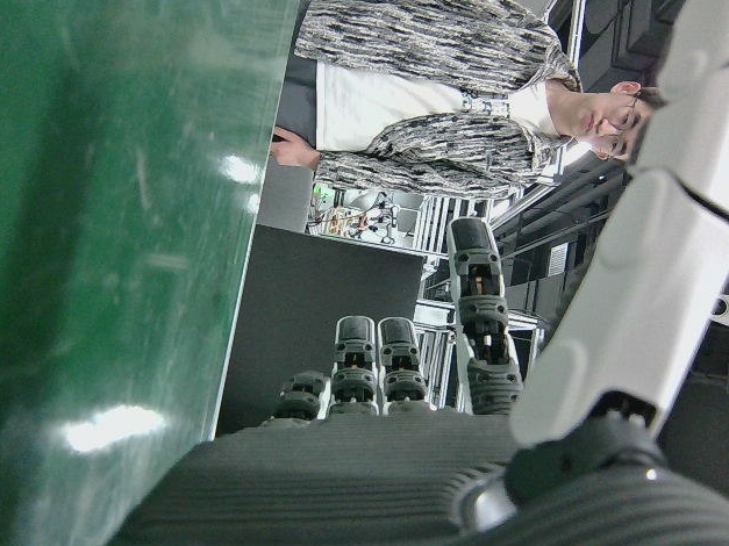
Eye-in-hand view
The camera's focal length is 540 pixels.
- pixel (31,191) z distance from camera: 0.086 meters
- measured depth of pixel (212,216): 0.190 meters
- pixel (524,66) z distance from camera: 1.335 meters
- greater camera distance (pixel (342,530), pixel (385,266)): pixel (385,266)
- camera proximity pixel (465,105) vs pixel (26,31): pixel (26,31)
